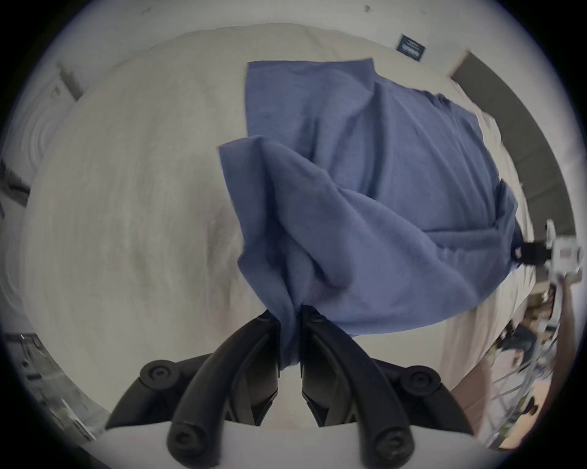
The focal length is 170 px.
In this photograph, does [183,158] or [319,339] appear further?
[183,158]

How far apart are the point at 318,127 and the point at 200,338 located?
207 mm

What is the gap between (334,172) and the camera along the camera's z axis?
0.14 meters

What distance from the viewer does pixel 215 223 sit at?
4.98 inches

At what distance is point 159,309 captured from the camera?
10.7cm

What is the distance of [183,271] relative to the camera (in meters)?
0.12

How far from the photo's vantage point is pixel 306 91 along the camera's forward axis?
0.14m

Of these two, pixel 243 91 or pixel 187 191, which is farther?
pixel 243 91

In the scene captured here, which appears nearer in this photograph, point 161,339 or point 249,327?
point 249,327

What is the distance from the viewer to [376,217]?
0.414ft

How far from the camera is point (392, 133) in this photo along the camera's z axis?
0.14 metres

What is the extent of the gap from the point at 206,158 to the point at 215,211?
0.06 m

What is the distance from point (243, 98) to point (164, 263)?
0.20 m

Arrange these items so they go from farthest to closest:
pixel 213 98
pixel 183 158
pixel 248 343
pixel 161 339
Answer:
pixel 213 98 → pixel 183 158 → pixel 161 339 → pixel 248 343

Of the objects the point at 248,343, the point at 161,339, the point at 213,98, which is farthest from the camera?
the point at 213,98

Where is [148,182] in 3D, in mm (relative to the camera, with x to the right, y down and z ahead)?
(-143, -52, 125)

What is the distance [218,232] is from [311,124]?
12.6 centimetres

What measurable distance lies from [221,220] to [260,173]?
0.156ft

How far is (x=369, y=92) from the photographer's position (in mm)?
144

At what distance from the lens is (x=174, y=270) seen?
115 mm

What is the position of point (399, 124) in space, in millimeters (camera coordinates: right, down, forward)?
(119, -124, 145)

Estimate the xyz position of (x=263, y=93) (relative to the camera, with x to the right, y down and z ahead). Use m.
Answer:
(-0.034, -0.155, 0.146)

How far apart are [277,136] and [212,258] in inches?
4.57
